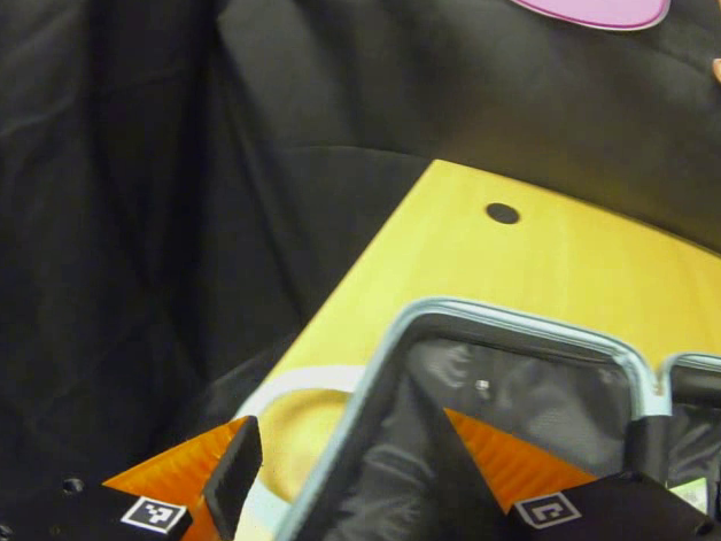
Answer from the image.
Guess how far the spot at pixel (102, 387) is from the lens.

roughly 45 cm

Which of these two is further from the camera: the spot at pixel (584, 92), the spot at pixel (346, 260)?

the spot at pixel (346, 260)

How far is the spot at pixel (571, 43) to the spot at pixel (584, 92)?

roughly 9 cm

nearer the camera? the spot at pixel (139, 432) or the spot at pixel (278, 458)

the spot at pixel (278, 458)

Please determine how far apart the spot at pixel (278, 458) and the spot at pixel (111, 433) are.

roughly 48 cm

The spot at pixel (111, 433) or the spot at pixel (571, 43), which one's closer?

the spot at pixel (571, 43)

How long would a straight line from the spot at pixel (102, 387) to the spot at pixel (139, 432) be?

roughly 17 cm

